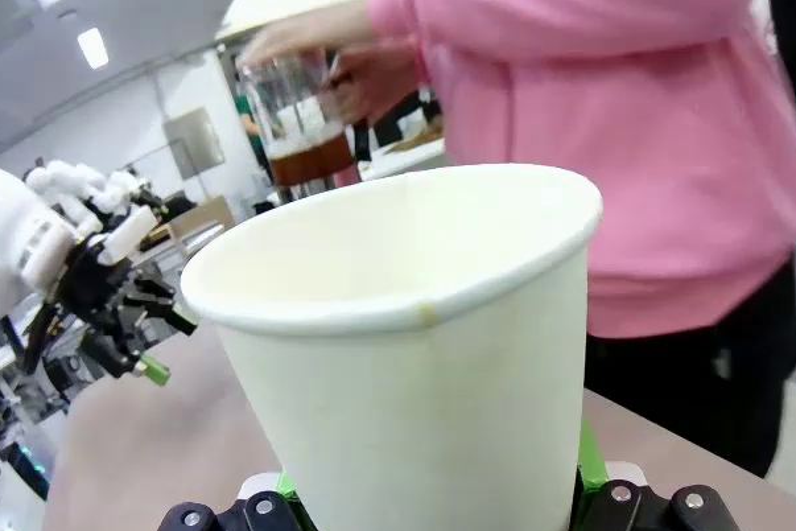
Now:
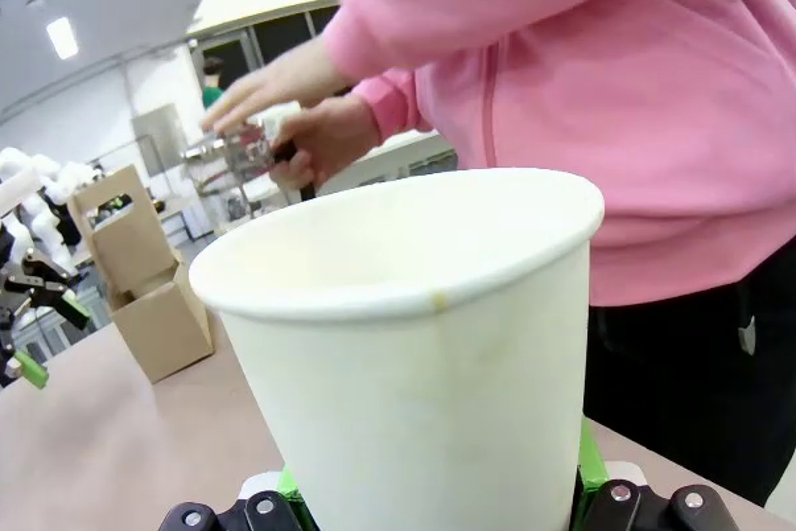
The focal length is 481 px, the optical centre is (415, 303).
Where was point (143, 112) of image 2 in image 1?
[174, 117]
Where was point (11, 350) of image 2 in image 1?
[138, 355]
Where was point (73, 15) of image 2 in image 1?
[104, 26]
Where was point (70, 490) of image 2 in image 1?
[189, 469]
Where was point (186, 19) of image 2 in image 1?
[215, 25]
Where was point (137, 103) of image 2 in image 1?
[168, 108]
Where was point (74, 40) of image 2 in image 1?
[105, 50]
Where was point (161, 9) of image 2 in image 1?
[189, 17]
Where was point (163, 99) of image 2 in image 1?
[193, 104]
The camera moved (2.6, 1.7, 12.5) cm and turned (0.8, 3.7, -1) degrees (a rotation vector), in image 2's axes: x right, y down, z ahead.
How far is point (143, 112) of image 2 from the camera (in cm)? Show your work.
In image 1: (174, 117)
Lens distortion: too large to triangulate
Estimated depth ≈ 492.7 cm
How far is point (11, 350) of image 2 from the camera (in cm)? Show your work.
In image 1: (138, 355)
Lens distortion: too large to triangulate
Estimated depth ≈ 30.3 cm
